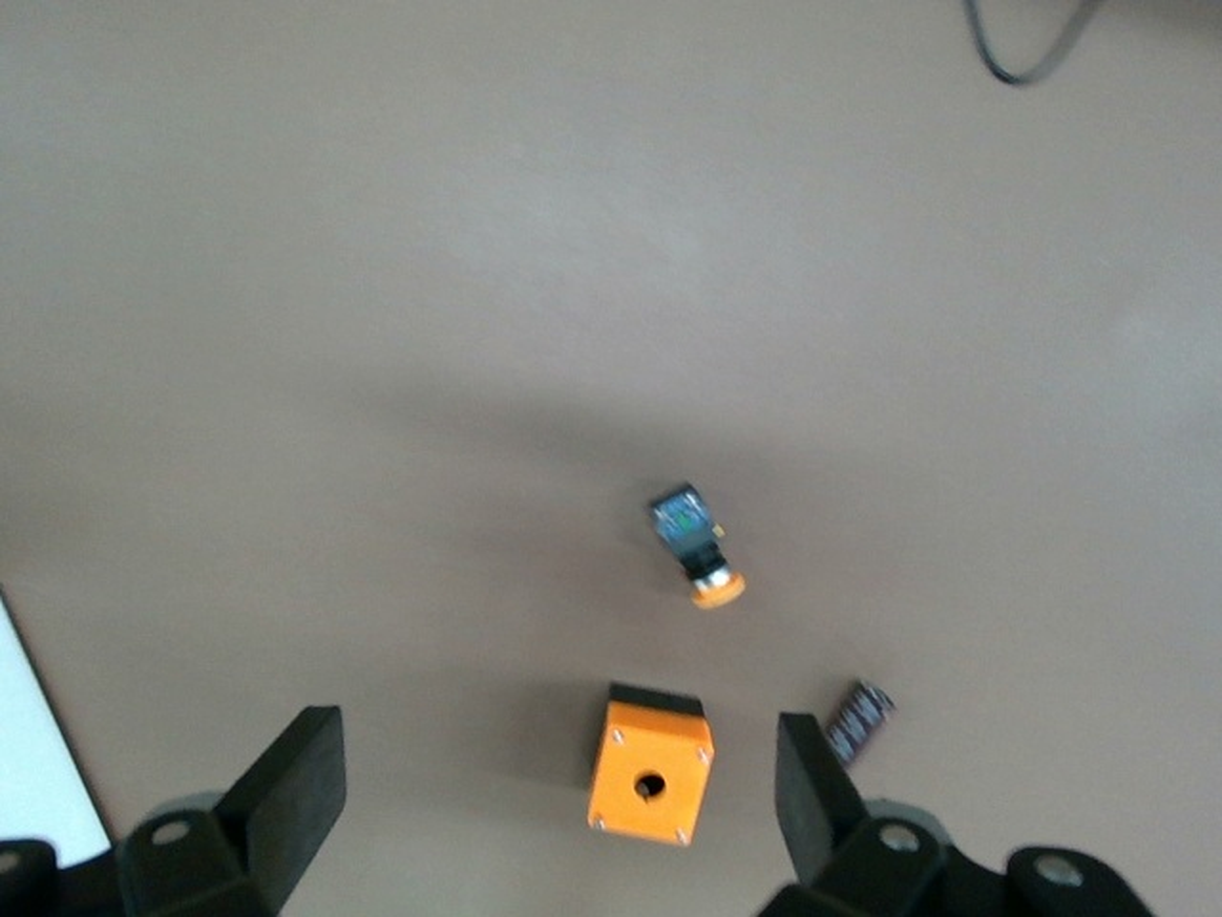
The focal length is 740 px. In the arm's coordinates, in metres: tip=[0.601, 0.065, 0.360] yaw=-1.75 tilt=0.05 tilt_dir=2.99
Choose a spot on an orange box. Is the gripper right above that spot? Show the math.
Orange box: at (655, 749)
Where the gripper would land: (594, 462)
Gap right in the picture ≈ 0.040 m
Gap up in the picture ≈ -0.185 m
Picture right, in the arm's axes = (cos(yaw), sin(yaw)) = (cos(-1.75), sin(-1.75)) = (-0.178, -0.984)
Picture up, in the arm's axes = (-sin(yaw), cos(yaw)) = (0.984, -0.178)
Move = gap right × picture right + gap up × picture up = 0.040 × (-0.178, -0.984) + (-0.185) × (0.984, -0.178) = (-0.189, -0.006) m
New position = tip + move = (0.601, 0.065) + (-0.189, -0.006) = (0.412, 0.059) m
Distance to move = √((-0.189)² + (-0.006)²) = 0.189 m
Lined up (within 0.02 m)? 0.189 ≥ 0.02, so no
